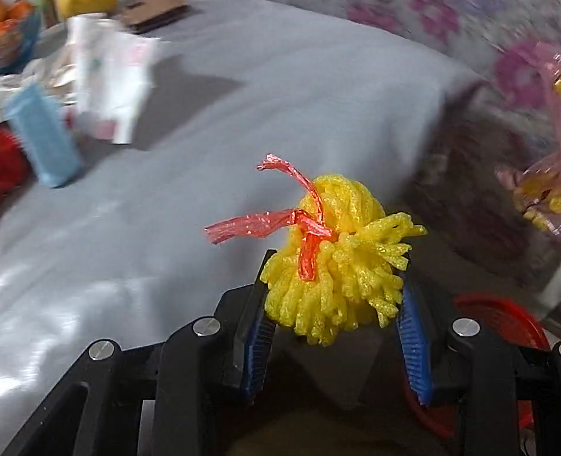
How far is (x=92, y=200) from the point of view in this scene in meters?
0.22

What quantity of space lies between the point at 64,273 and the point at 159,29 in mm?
362

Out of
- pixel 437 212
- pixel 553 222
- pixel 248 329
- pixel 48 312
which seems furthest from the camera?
pixel 437 212

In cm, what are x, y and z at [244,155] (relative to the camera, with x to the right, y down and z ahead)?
(-2.3, -4.5, 21.9)

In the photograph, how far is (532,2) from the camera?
0.25 m

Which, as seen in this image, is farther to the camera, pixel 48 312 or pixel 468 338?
pixel 48 312

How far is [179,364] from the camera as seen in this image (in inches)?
2.93

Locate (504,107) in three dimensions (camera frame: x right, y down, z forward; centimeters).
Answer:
(28.4, -14.7, 37.1)

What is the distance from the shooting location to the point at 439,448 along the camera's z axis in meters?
0.33

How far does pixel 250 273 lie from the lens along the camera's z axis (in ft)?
0.60

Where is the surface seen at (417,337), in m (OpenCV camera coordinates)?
(0.031, 0.027, 0.078)

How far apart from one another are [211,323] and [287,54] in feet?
0.90

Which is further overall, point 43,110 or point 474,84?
point 474,84

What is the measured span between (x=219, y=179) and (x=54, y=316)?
0.425 ft

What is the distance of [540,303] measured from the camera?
2.034ft

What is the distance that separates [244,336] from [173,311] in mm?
102

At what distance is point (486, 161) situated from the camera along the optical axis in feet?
1.46

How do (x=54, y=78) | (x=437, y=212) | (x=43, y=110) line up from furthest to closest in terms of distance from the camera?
(x=437, y=212), (x=54, y=78), (x=43, y=110)

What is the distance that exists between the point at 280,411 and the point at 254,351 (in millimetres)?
174

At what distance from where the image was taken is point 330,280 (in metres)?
0.09

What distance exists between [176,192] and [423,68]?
0.647 feet

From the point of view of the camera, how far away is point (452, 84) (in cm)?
22.3

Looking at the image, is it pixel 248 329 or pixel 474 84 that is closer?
pixel 248 329
